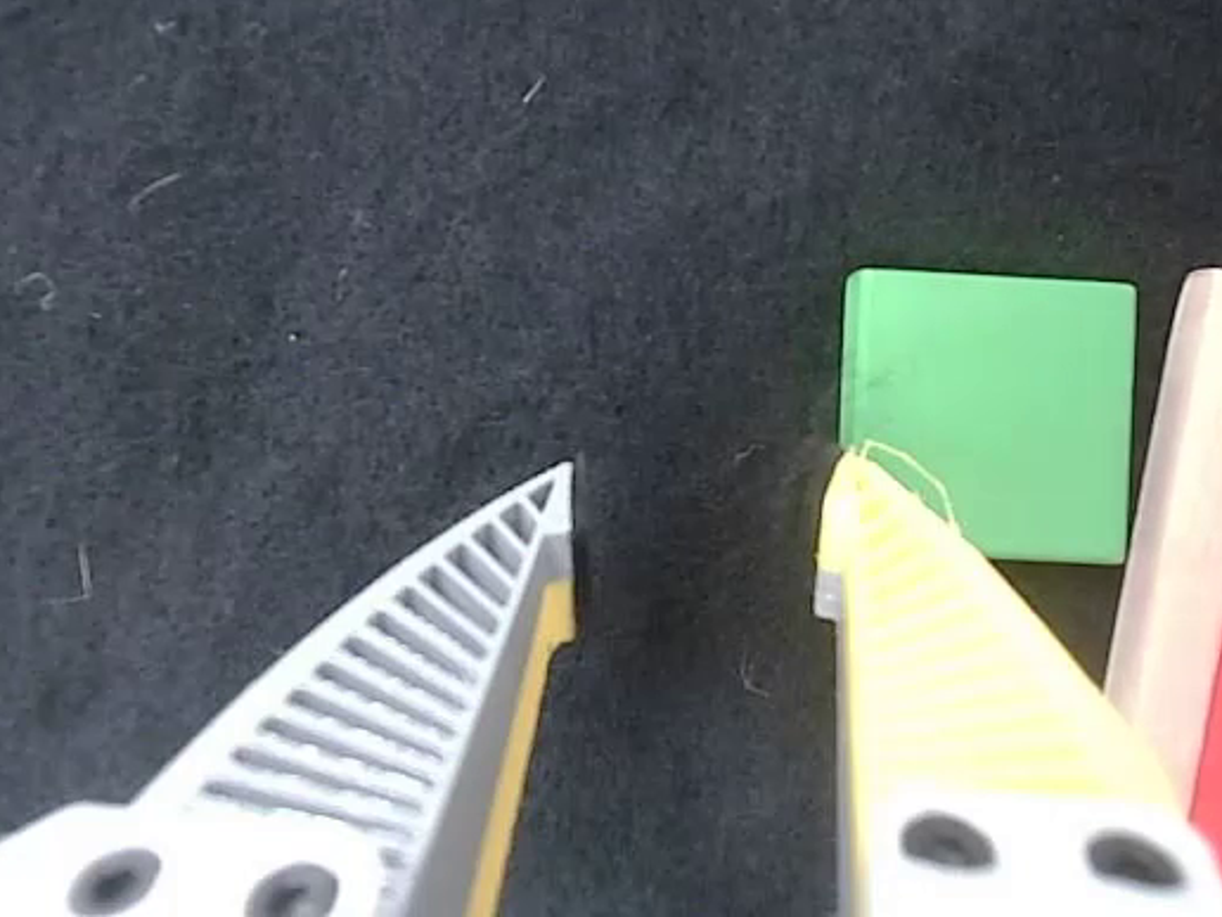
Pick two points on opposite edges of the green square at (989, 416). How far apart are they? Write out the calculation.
Physical size: about 3.5 cm
Opposite edges: (840, 410), (1133, 422)
Size in the image = sqrt((1133 - 840)^2 + (422 - 410)^2) = 293 px
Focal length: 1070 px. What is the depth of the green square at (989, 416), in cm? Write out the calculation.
Depth = focal length * physical size / size in the image = 1070 * 3.5 / 293 = 12.8 cm
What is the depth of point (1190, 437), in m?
0.135
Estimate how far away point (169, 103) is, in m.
0.138
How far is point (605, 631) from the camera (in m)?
0.137
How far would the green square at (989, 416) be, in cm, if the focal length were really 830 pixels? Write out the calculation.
Depth = focal length * physical size / size in the image = 830 * 3.5 / 293 = 9.9 cm
